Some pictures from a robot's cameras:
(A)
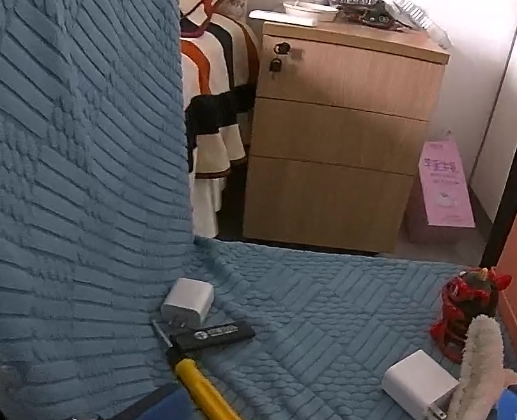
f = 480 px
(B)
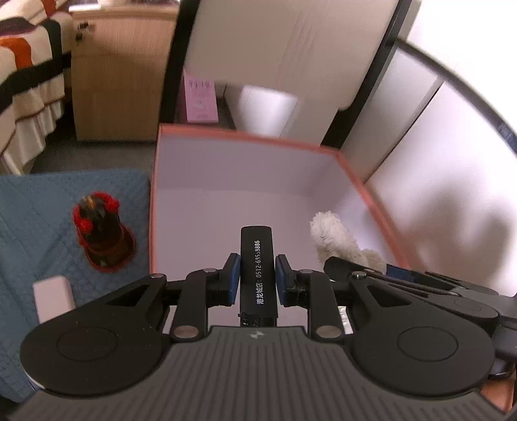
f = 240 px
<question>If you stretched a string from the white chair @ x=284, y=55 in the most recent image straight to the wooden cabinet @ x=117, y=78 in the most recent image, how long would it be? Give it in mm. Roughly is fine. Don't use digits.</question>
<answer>Seven hundred nine millimetres</answer>
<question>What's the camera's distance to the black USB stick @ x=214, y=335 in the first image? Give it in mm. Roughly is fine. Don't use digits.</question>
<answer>Four hundred forty-five millimetres</answer>
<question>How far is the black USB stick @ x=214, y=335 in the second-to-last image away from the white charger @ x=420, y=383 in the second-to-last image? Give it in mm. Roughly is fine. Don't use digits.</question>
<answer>One hundred ninety-six millimetres</answer>
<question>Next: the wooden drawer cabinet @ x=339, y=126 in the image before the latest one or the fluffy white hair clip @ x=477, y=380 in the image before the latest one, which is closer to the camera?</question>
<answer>The fluffy white hair clip</answer>
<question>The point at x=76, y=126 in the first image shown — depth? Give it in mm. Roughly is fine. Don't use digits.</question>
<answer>Three hundred one millimetres</answer>
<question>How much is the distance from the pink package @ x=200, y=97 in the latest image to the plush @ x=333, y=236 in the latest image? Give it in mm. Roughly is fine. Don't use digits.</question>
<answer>One thousand eighty-two millimetres</answer>
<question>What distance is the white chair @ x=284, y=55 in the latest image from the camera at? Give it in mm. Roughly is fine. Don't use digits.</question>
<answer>Two hundred ninety-three millimetres</answer>
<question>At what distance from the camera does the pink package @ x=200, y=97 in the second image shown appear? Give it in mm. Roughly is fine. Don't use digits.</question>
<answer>One thousand sixty-six millimetres</answer>
